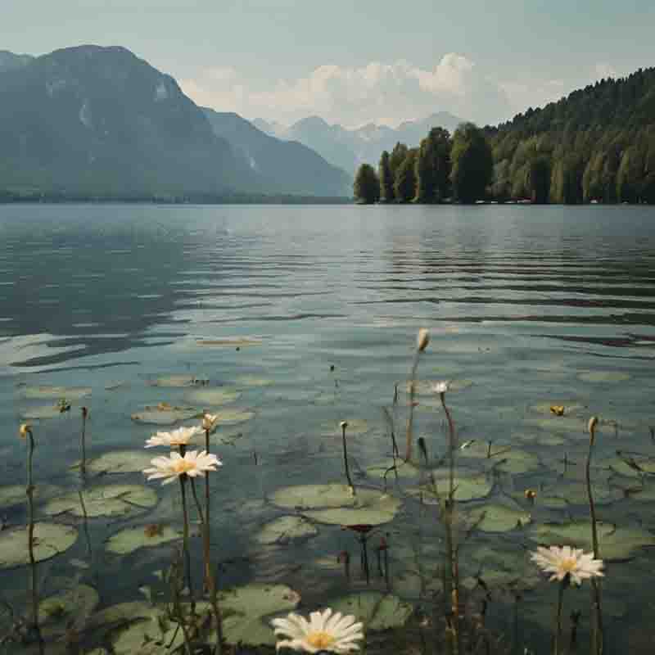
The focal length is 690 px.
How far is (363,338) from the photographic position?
15094mm

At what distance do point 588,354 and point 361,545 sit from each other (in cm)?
904

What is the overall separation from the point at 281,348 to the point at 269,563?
29.1 feet

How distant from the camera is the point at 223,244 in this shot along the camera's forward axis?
161 feet

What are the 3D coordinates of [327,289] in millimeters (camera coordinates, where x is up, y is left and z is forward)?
(1324, -14, 24016)

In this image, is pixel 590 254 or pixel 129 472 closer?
pixel 129 472

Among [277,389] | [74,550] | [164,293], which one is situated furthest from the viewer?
[164,293]

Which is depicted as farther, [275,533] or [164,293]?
[164,293]

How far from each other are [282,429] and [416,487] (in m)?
2.38

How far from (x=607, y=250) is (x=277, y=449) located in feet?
114

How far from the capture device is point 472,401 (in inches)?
381

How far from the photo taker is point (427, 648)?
4113 millimetres

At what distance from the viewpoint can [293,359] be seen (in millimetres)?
12914

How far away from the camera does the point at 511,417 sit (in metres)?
8.88

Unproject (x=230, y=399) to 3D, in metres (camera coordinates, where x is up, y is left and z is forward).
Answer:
(-1.04, 1.39, 9.88)

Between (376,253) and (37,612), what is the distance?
35209mm

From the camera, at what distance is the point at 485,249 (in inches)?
1566

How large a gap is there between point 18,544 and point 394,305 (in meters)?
15.2

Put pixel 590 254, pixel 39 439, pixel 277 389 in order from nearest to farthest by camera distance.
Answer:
pixel 39 439 → pixel 277 389 → pixel 590 254

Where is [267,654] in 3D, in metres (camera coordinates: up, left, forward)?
(-1.95, 0.36, 4.11)

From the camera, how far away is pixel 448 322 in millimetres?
16875

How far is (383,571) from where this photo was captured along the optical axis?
5.05 metres

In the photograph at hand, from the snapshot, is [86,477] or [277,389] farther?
[277,389]
